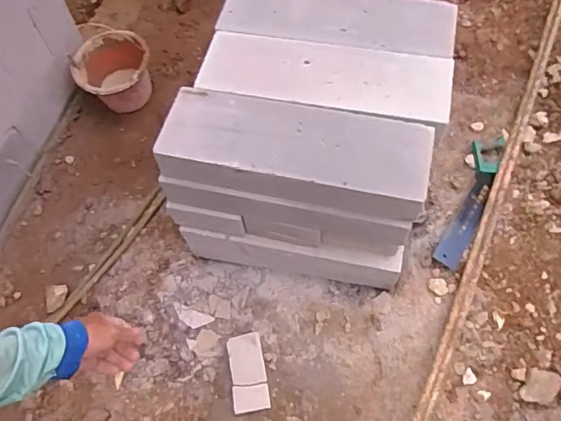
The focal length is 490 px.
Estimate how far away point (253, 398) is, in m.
1.34
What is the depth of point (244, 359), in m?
1.38
